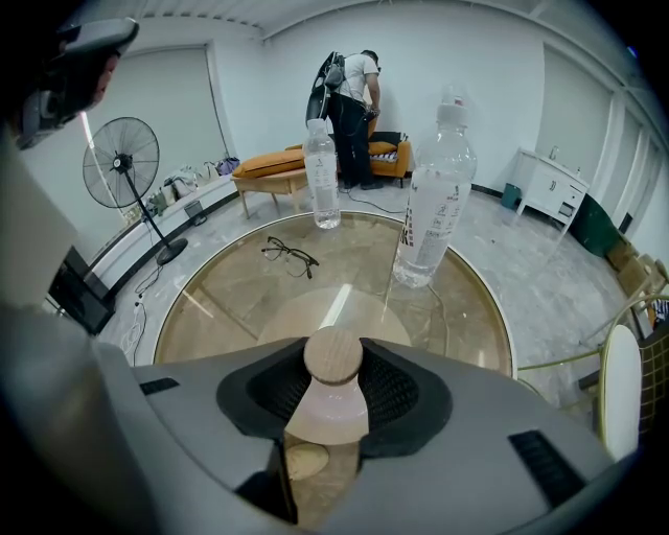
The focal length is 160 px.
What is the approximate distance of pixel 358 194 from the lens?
1.71 metres

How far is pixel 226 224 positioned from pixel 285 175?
117.3cm

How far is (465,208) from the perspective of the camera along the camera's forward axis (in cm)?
137.5

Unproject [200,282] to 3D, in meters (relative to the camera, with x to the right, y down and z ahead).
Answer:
(-0.306, 0.043, 0.300)

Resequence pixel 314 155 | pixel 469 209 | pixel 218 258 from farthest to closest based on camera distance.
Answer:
1. pixel 469 209
2. pixel 218 258
3. pixel 314 155

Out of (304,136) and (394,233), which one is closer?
(394,233)

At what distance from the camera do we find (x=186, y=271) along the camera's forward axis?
106.7cm

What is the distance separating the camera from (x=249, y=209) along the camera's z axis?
1.79 m

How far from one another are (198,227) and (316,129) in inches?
89.86

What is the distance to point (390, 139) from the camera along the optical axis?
1851mm

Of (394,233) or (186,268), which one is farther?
(186,268)

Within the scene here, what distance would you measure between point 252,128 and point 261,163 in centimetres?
212.6

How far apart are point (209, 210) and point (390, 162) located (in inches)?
100.08

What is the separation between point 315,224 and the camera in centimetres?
41.1

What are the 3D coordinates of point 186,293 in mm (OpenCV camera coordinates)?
(-323, 64, 272)

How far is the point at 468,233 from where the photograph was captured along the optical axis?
1.07 meters

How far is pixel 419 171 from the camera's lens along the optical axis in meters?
0.13
